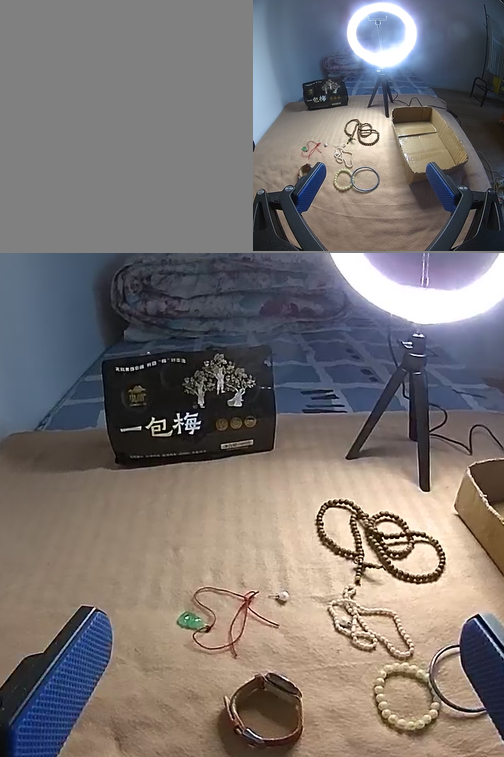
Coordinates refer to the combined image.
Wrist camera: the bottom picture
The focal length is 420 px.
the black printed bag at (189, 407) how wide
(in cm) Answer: 15.6
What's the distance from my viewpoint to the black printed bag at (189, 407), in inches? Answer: 22.1
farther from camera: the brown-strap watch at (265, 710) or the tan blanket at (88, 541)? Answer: tan blanket
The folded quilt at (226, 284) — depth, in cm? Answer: 110.6
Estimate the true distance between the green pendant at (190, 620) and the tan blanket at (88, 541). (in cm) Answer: 17.2
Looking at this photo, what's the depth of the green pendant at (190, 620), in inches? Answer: 14.5
